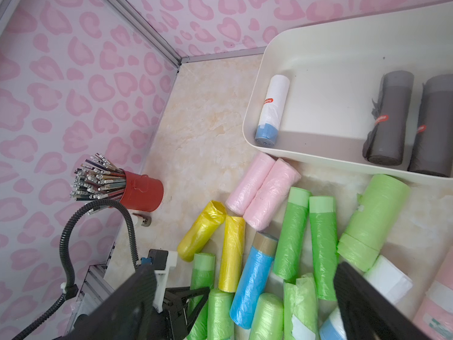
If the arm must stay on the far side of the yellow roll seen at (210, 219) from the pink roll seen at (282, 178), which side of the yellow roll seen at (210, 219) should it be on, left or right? left
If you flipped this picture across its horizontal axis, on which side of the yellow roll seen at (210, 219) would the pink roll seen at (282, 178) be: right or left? right
